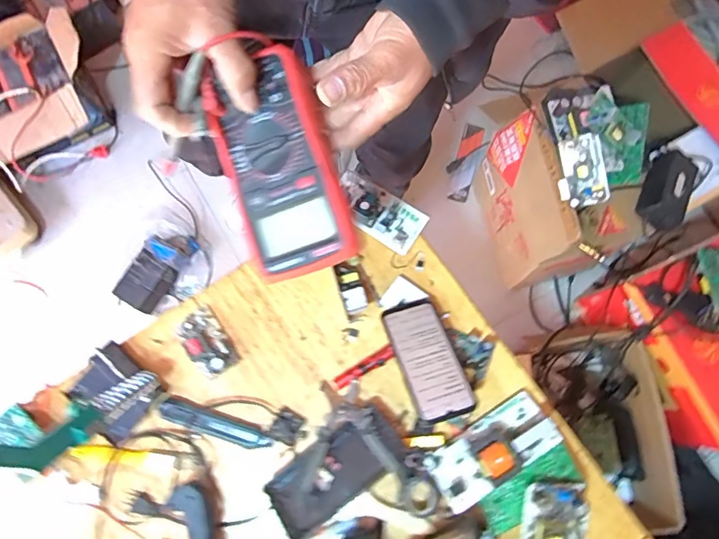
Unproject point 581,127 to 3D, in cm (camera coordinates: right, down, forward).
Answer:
(41.9, -26.8, 91.4)

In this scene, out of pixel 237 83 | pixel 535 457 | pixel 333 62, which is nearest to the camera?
pixel 237 83

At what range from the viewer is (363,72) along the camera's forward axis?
35.3 centimetres

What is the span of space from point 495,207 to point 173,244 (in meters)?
0.794

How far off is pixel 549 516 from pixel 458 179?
3.000 ft

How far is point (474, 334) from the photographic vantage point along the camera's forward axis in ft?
2.237

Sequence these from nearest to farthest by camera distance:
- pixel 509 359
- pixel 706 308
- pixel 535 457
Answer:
pixel 535 457 → pixel 509 359 → pixel 706 308

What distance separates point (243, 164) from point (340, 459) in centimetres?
42.2

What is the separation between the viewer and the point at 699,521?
1.040 meters

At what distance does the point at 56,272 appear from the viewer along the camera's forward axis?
128.9cm

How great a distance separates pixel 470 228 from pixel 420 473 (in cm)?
80.0

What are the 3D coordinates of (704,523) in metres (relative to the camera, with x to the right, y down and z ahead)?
(0.746, 0.550, 1.039)

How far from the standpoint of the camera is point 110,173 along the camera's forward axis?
1.339 m

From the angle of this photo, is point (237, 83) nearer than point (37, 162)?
Yes

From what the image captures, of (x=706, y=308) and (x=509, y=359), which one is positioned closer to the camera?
(x=509, y=359)

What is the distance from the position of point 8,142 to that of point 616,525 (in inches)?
55.19

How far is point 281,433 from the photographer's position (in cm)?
65.7

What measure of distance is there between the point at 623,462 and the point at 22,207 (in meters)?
1.564

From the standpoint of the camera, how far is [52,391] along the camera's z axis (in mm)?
675

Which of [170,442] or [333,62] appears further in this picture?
[170,442]

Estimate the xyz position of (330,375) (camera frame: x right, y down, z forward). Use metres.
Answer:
(-0.040, 0.149, 0.681)

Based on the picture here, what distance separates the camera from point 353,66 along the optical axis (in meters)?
0.350

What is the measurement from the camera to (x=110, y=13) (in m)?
1.374
